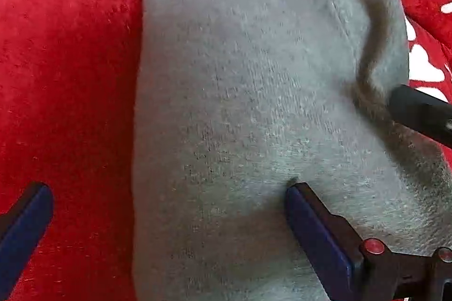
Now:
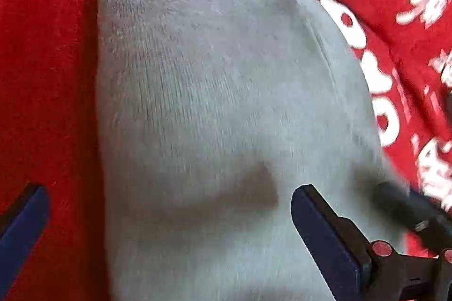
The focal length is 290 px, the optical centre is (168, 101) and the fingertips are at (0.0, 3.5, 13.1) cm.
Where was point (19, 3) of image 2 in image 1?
[87, 2]
